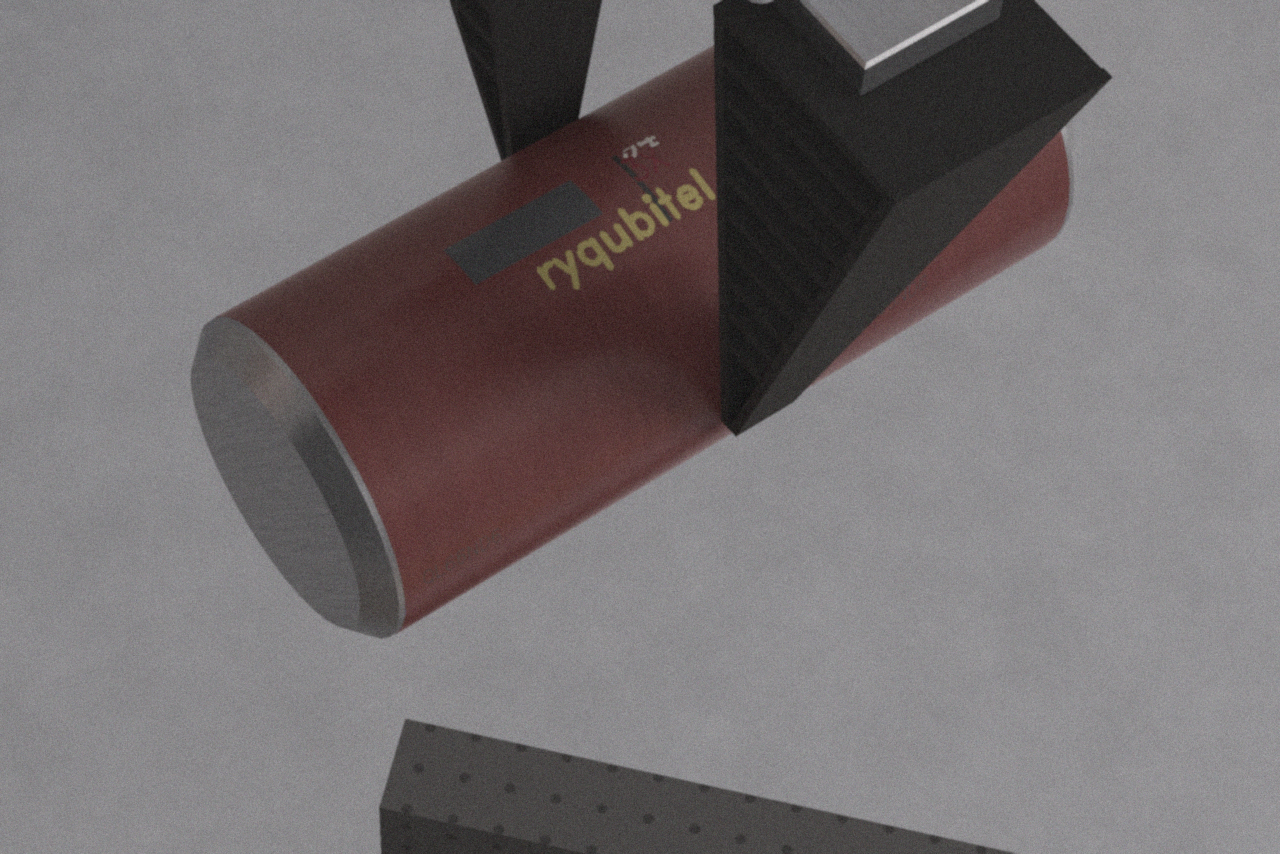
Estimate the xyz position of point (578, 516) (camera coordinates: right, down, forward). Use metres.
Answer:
(-0.009, 0.013, 0.496)

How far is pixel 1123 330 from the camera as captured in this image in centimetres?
212.8

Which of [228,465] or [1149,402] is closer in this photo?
[228,465]

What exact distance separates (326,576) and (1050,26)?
0.465 feet

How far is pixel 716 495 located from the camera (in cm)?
204.8

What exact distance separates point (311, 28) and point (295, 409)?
1788mm

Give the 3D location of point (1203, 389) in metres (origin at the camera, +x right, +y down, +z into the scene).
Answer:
(0.352, -0.023, 2.106)

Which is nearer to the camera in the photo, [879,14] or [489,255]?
[879,14]

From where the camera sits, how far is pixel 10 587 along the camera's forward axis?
199.0 centimetres

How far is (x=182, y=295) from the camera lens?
83.04 inches

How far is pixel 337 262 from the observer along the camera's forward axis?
1.601ft

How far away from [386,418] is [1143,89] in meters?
1.816

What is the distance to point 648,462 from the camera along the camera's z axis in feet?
1.628

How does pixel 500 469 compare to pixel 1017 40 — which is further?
pixel 500 469

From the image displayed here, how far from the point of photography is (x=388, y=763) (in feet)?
6.362

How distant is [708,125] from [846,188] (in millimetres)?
93

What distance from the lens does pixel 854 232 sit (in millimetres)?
414

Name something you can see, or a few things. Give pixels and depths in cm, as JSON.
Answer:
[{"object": "can", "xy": [516, 355], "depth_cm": 47.7}]
